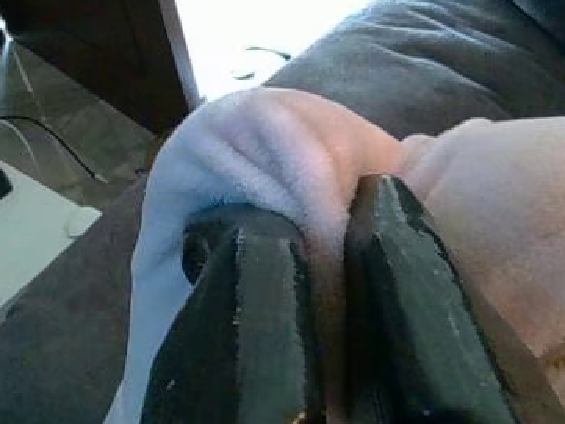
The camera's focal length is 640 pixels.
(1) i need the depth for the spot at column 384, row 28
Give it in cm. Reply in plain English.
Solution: The depth is 58.6 centimetres.
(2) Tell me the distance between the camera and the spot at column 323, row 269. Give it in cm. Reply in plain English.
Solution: Looks like 8.5 centimetres.
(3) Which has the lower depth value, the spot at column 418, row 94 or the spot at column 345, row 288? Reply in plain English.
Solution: Closer: the spot at column 345, row 288
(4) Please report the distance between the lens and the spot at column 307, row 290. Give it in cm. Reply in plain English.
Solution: 7.2 centimetres from the camera.
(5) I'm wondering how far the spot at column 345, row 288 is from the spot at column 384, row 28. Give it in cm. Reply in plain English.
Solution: Around 54.0 centimetres, point to point.
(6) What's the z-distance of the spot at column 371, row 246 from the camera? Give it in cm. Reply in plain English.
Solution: 7.6 centimetres or so.
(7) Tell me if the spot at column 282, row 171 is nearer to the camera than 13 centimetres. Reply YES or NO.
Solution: YES
